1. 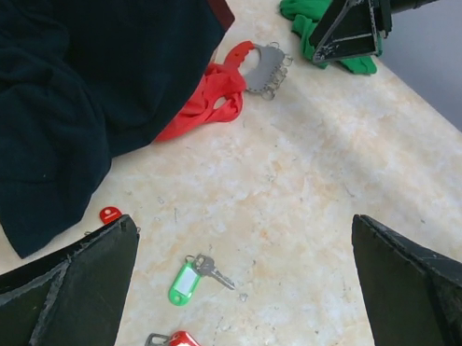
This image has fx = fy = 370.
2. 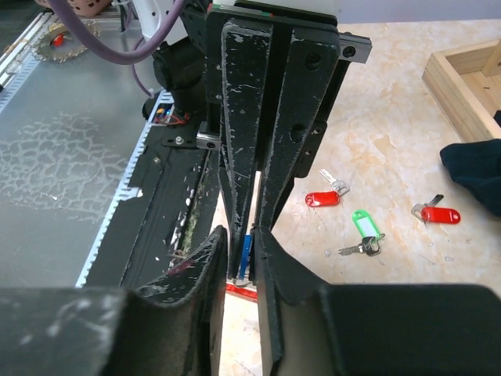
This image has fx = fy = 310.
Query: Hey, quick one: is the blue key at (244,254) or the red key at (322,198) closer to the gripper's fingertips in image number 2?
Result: The blue key.
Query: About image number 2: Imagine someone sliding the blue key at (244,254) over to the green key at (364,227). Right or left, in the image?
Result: Right.
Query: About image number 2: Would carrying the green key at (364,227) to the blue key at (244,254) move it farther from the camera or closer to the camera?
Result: Closer.
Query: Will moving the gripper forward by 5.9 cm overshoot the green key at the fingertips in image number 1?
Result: Nope.
